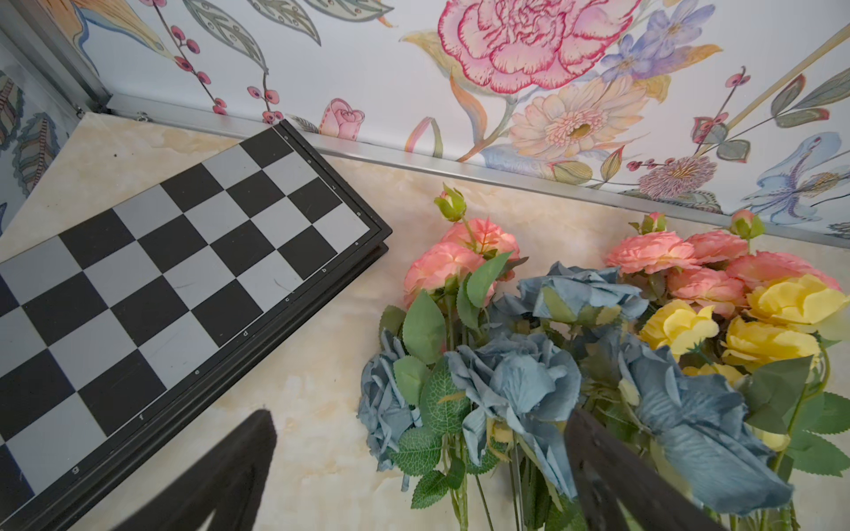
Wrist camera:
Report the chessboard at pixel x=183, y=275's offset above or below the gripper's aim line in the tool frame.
Down 2.4 cm.
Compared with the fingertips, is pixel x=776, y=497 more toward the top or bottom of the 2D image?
Bottom.
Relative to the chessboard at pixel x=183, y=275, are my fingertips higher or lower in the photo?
Lower.
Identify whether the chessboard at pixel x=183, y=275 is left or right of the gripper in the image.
Left.
